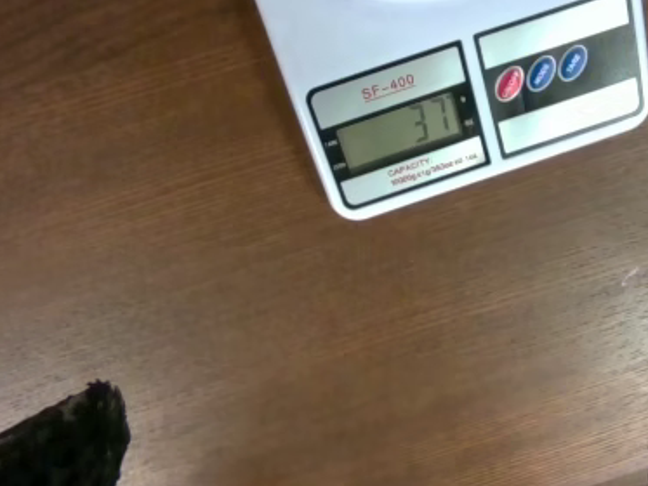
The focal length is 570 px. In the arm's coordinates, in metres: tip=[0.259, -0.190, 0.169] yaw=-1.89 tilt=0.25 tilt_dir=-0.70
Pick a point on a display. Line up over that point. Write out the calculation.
Display: pixel (412, 127)
Spot straight below the gripper: (362, 220)
Error right in the picture ~ 0.021 m
Error up in the picture ~ 0.043 m
Picture right, in the arm's axes = (cos(yaw), sin(yaw)) = (cos(-1.89), sin(-1.89)) = (-0.314, -0.949)
Picture up, in the arm's axes = (-sin(yaw), cos(yaw)) = (0.949, -0.314)
Move = error right * picture right + error up * picture up = 0.021 * (-0.314, -0.949) + 0.043 * (0.949, -0.314) = (0.034, -0.033) m
Goal = tip + move = (0.259, -0.190) + (0.034, -0.033) = (0.293, -0.223) m
Length of the move = sqrt(0.034**2 + (-0.033)**2) = 0.047 m
Lined up before moving (within 0.02 m)? 0.047 >= 0.02, so no
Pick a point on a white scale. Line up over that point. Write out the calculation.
White scale: pixel (459, 45)
Spot straight below the gripper: (362, 220)
Error right in the picture ~ 0.039 m
Error up in the picture ~ 0.076 m
Picture right, in the arm's axes = (cos(yaw), sin(yaw)) = (cos(-1.89), sin(-1.89)) = (-0.314, -0.949)
Picture up, in the arm's axes = (-sin(yaw), cos(yaw)) = (0.949, -0.314)
Move = error right * picture right + error up * picture up = 0.039 * (-0.314, -0.949) + 0.076 * (0.949, -0.314) = (0.060, -0.061) m
Goal = tip + move = (0.259, -0.190) + (0.060, -0.061) = (0.319, -0.251) m
Length of the move = sqrt(0.060**2 + (-0.061)**2) = 0.086 m
Lined up before moving (within 0.02 m)? 0.086 >= 0.02, so no
